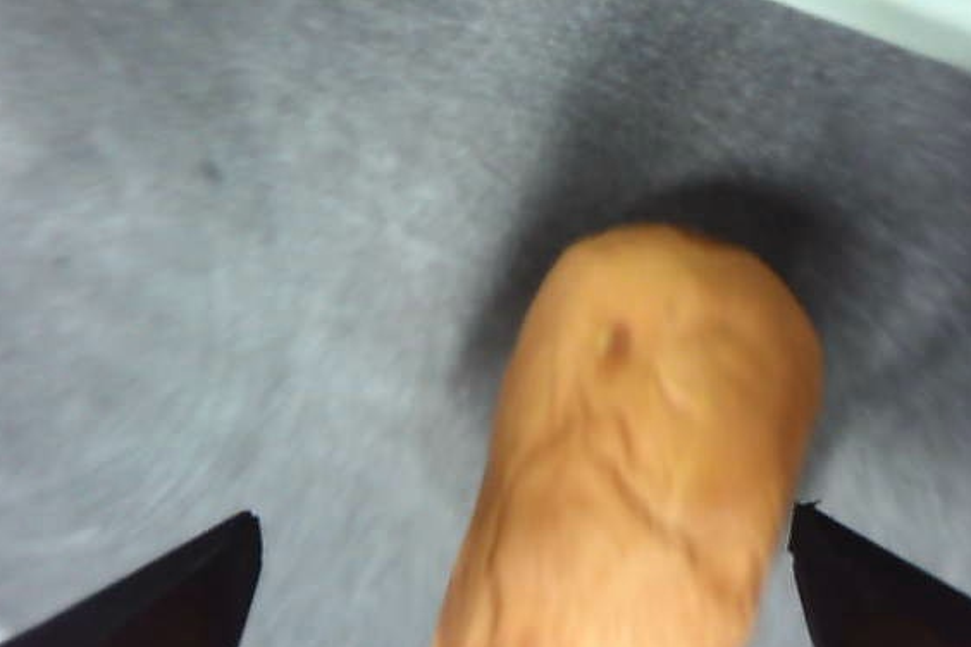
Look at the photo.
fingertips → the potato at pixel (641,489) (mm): 25
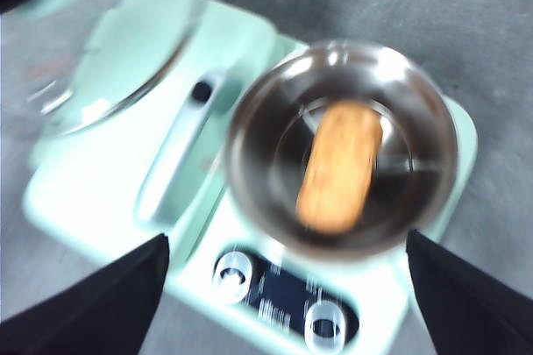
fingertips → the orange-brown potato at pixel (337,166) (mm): 144
